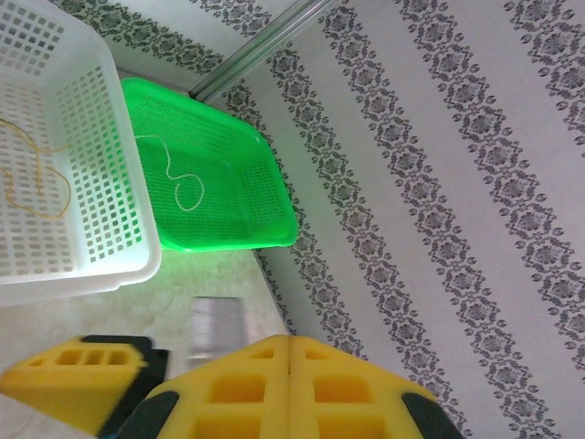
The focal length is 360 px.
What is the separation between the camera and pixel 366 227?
28.00 inches

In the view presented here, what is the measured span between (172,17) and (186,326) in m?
0.510

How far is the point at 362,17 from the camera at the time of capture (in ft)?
2.190

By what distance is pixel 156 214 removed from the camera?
1.842ft

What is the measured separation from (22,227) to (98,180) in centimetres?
9.6

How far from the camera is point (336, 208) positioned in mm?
736

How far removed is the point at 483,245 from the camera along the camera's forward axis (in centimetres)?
61.9

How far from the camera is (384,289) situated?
70.8 centimetres

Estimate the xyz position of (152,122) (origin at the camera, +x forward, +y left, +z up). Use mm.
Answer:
(581, 218, 163)

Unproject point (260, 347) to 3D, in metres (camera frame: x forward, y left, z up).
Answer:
(0.083, 0.006, -0.029)

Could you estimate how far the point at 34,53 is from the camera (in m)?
0.448

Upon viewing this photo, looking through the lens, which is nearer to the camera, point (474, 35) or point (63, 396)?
point (63, 396)

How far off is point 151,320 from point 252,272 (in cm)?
26.0

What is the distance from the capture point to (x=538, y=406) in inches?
23.90

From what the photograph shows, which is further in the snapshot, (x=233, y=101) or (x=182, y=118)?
(x=233, y=101)

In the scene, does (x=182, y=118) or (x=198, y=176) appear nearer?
(x=182, y=118)

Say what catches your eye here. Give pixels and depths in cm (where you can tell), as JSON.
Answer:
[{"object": "pale cable", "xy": [202, 185]}, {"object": "white basket", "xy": [110, 137], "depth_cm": 44.4}, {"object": "tan cable", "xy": [37, 178]}, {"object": "green basket", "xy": [270, 187], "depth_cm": 75.6}]

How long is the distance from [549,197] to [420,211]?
0.197 metres
